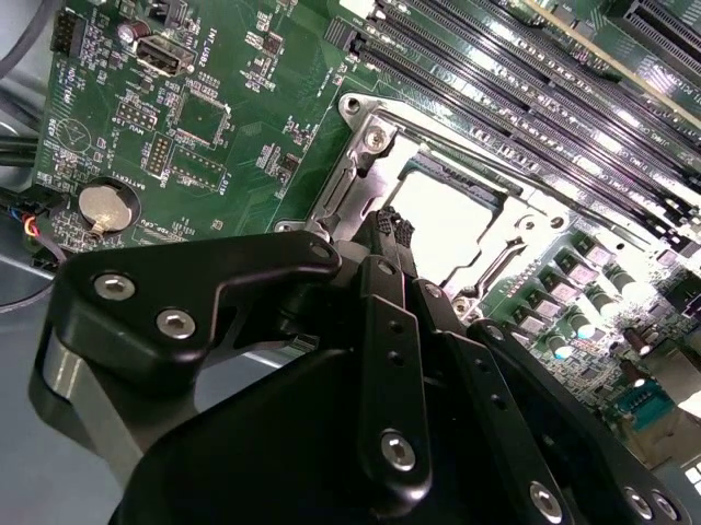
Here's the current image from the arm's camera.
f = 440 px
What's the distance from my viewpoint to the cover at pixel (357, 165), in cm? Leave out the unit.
15.9
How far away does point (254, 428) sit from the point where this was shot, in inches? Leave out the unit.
2.6
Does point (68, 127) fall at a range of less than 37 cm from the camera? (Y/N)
Y
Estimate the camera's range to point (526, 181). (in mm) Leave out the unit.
164
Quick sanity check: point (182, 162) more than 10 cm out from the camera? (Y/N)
Y
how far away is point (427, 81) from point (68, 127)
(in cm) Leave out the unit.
13.0
